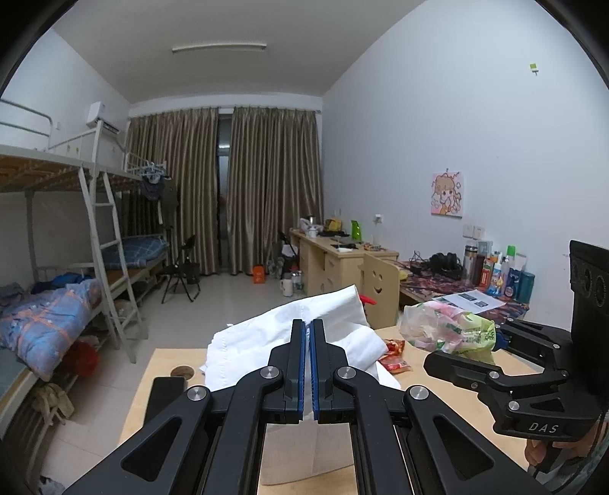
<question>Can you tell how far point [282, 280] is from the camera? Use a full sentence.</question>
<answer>The distance from the camera to point [282, 280] is 282.9 cm.</answer>
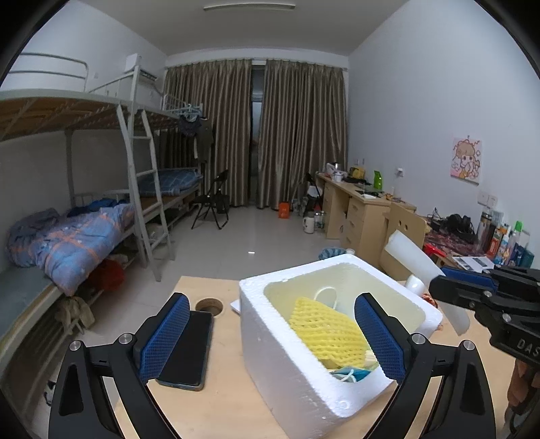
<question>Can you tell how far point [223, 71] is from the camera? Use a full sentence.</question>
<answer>The distance from the camera to point [223, 71] is 266.5 cm.</answer>
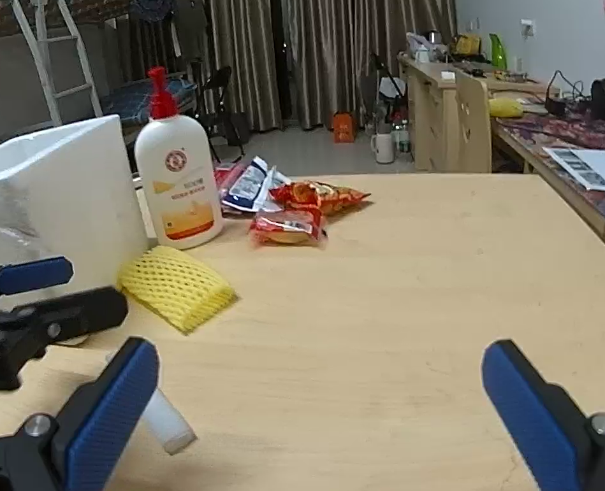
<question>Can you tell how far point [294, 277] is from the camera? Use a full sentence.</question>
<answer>The distance from the camera to point [294, 277] is 35.9 cm.</answer>
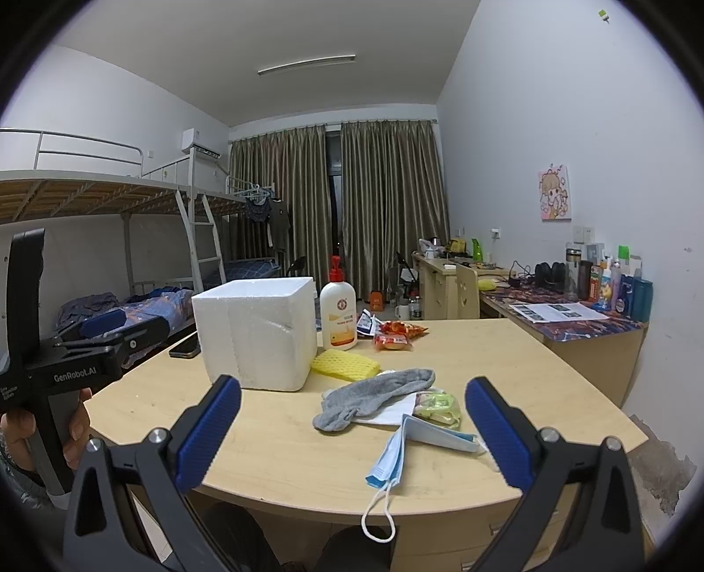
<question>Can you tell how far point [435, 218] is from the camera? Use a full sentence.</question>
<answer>The distance from the camera to point [435, 218] is 354.8 cm.</answer>
